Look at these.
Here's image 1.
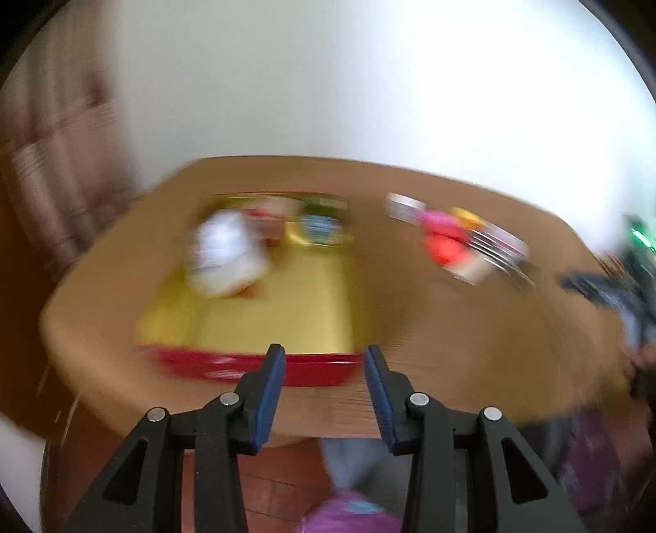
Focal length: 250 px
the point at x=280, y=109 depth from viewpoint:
493 mm
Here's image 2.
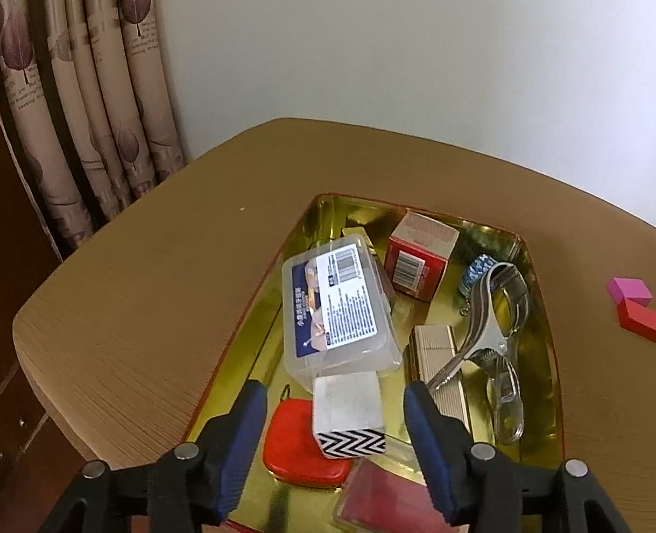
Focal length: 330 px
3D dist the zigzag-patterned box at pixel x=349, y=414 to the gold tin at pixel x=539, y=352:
129 mm
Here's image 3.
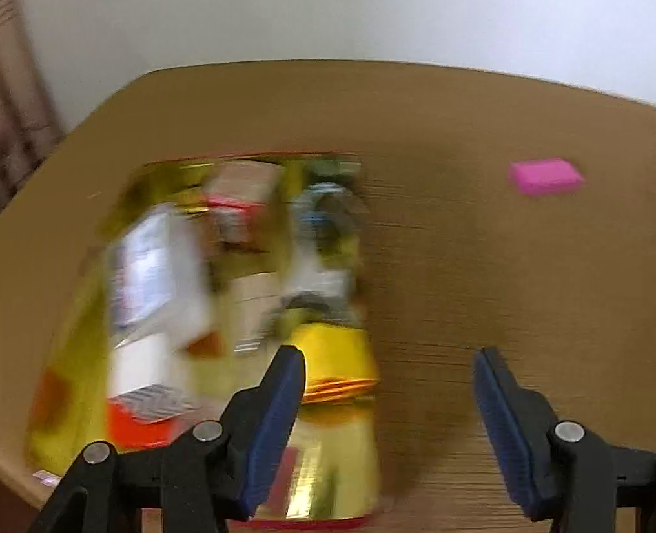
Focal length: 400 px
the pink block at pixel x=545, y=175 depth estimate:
325 mm
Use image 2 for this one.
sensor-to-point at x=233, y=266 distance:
293 mm
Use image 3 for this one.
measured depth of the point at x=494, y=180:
342 mm
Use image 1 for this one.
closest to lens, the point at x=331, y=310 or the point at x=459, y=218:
the point at x=331, y=310
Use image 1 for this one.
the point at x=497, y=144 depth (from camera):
463 mm
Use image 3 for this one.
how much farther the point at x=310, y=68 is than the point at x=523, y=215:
219 mm
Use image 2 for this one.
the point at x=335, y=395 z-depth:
136 mm
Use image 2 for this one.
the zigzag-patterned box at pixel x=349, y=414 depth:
128 mm
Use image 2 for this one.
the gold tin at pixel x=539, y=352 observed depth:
170 mm
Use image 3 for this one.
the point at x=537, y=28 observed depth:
432 mm
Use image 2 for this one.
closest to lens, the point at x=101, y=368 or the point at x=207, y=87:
the point at x=101, y=368
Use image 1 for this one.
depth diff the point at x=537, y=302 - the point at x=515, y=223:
-150 mm
